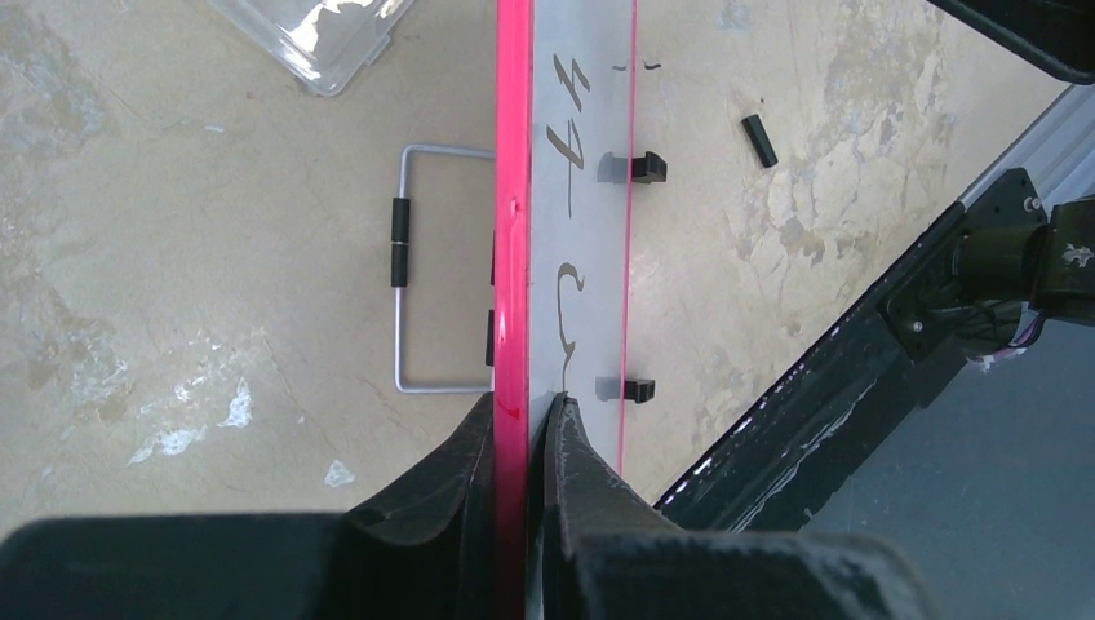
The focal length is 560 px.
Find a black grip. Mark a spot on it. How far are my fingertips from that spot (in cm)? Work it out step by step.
Where the fingertips would meet: at (526, 406), depth ≈ 14.8 cm
Black grip: at (400, 203), depth ≈ 33.5 cm
Forward = object depth - fingertip depth = 33.5 - 14.8 = 18.7 cm
Right of the fingertips ≈ -8.6 cm
Down from the fingertips ≈ -9.2 cm
Straight-line distance = √(forward² + right² + down²) = √(18.7² + (-8.6)² + (-9.2)²) = 22.5 cm
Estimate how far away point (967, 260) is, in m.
0.463
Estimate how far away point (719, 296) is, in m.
0.420
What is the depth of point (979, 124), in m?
0.489
